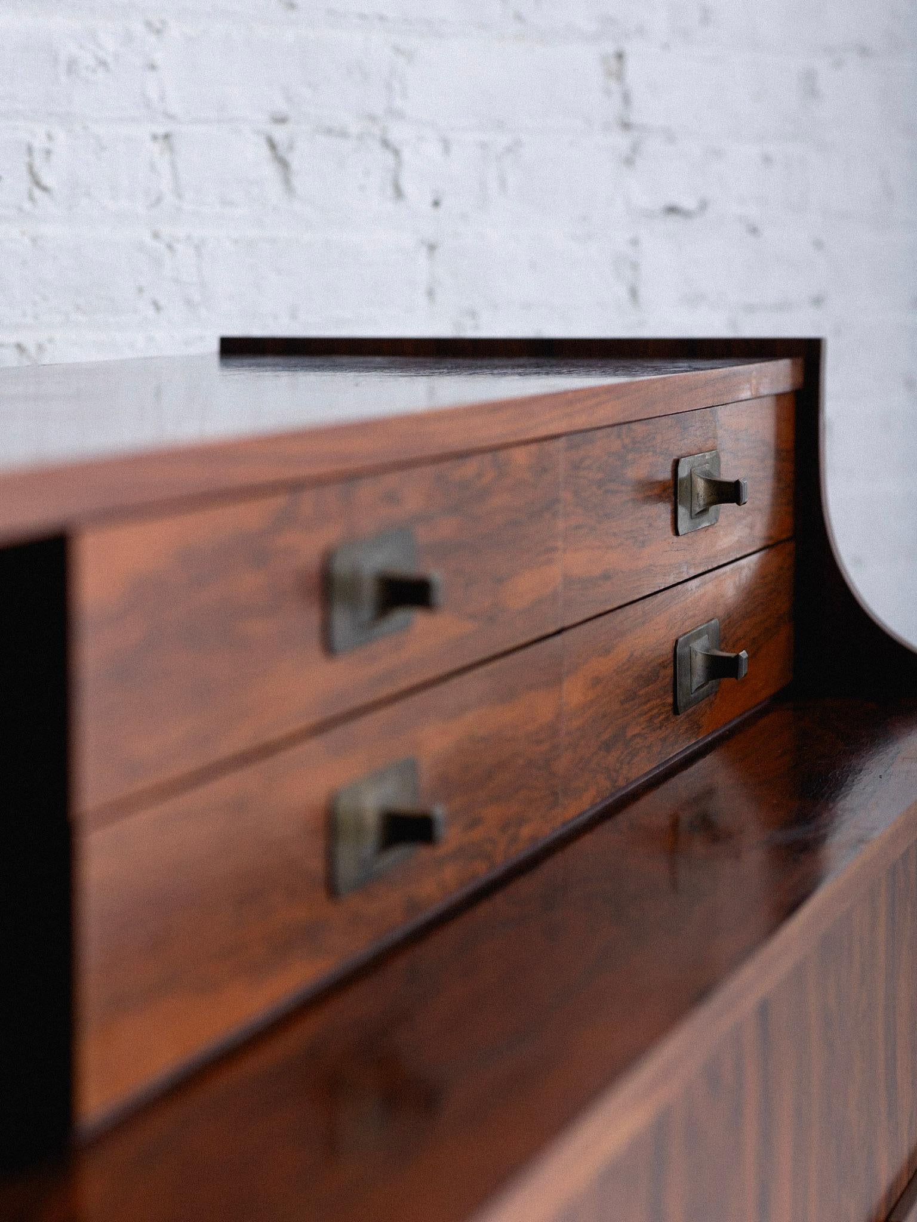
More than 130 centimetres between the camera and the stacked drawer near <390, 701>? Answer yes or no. no
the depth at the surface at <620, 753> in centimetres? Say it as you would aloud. one hundred four centimetres
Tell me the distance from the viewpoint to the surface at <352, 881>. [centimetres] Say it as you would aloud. eighty-two centimetres
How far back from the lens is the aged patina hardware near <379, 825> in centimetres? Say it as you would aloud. eighty-three centimetres
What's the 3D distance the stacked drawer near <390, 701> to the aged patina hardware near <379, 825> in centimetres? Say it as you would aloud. five centimetres
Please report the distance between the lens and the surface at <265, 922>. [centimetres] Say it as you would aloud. seventy-eight centimetres
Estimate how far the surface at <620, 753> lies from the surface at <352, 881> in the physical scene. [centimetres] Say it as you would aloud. twenty-five centimetres
